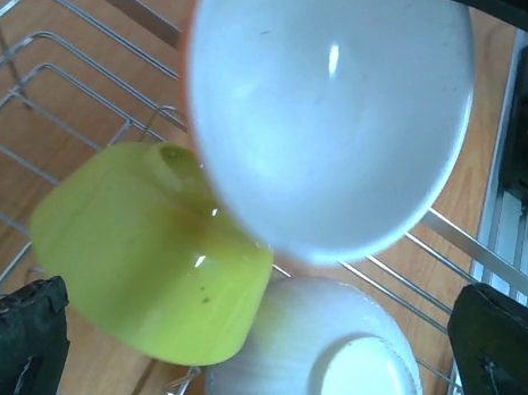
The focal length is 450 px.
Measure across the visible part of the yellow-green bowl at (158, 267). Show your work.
True span: about 9.7 cm
Opposite edges: (82, 166), (231, 354)
Apparent span = sqrt((231 - 82)^2 + (354 - 166)^2) = 240 px
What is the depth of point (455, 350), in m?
0.09
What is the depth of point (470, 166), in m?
0.41
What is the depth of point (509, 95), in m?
0.46
